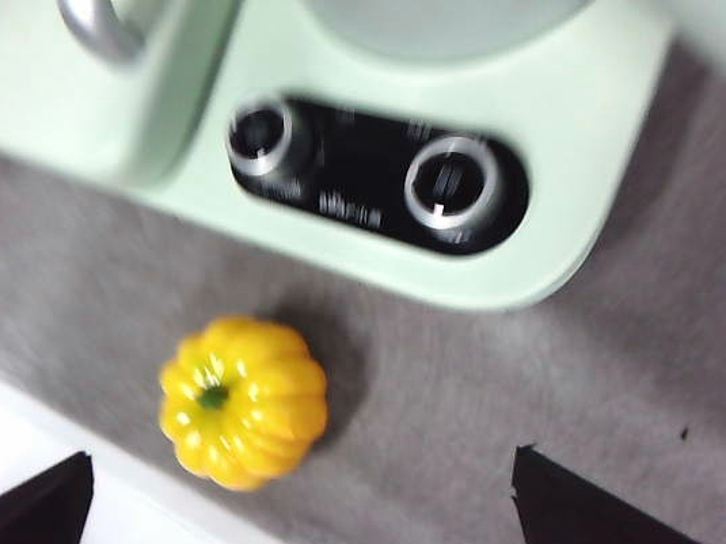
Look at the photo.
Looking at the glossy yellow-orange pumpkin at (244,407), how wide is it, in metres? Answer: 0.078 metres
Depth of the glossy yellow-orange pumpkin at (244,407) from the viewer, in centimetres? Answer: 27.8 centimetres
